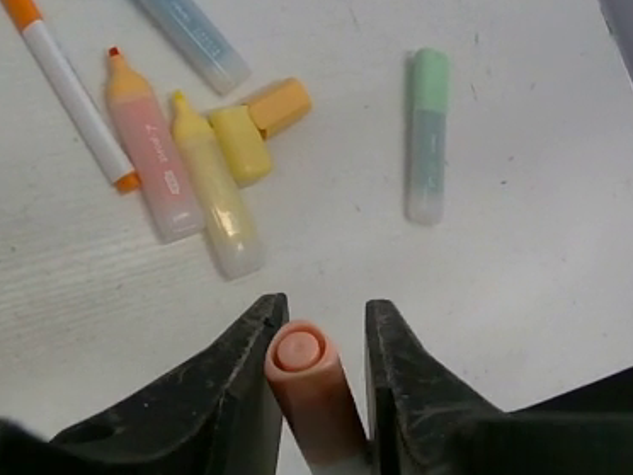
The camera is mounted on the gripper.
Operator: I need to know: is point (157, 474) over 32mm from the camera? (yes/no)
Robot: Yes.
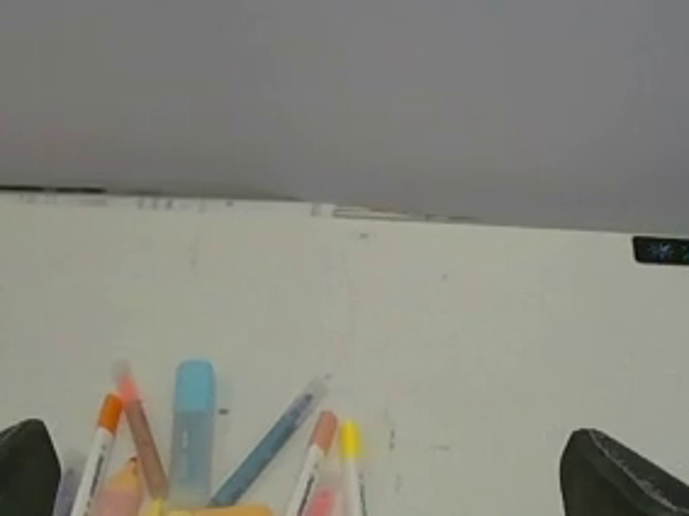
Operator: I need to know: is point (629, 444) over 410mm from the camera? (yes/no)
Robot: Yes.
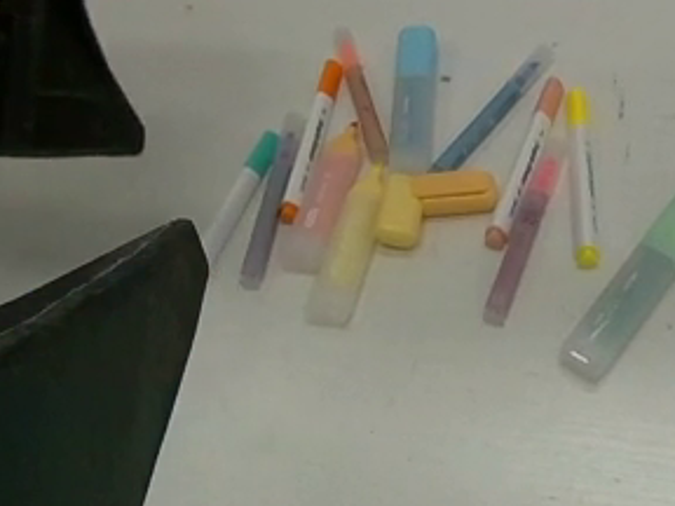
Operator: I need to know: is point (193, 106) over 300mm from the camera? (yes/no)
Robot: Yes.
